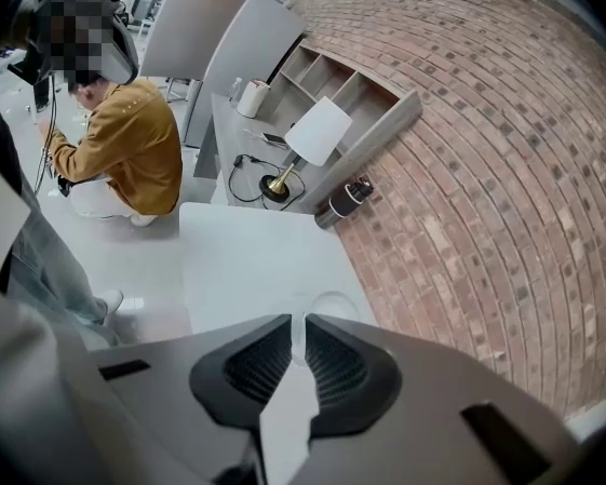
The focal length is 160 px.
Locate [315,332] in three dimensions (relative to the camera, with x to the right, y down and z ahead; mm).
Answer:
(8, 56, 96)

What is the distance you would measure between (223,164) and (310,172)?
454 mm

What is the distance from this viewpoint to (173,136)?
53.8 cm

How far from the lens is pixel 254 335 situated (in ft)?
0.258

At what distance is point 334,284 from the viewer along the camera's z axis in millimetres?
553

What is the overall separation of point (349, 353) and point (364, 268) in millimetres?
624

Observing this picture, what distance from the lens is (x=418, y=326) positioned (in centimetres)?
48.9

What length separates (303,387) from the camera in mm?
314

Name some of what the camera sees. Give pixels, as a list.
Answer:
- cup (297, 342)

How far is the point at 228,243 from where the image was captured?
0.380 meters

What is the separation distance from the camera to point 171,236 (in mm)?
918

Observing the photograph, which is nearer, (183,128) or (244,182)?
(244,182)

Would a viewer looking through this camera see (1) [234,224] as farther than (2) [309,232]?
No

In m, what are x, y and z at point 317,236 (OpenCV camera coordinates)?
(0.054, -0.025, 0.627)

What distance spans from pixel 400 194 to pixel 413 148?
17.9cm

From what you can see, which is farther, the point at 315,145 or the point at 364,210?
the point at 364,210

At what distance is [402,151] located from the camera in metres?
0.502

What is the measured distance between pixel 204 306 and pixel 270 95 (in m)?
1.270
